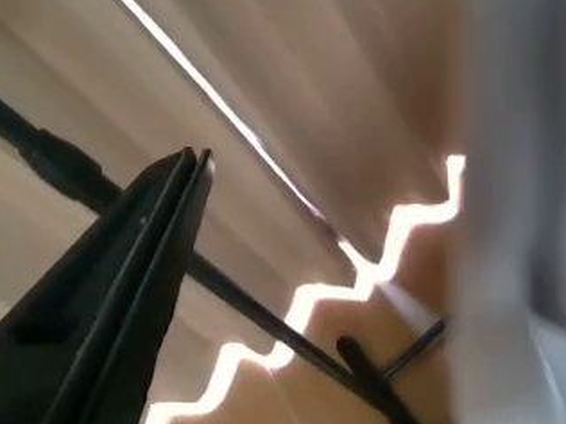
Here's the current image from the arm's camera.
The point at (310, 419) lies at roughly 111 centimeters from the camera.
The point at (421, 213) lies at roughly 109 centimeters from the camera.
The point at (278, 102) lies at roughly 79 centimeters from the camera.
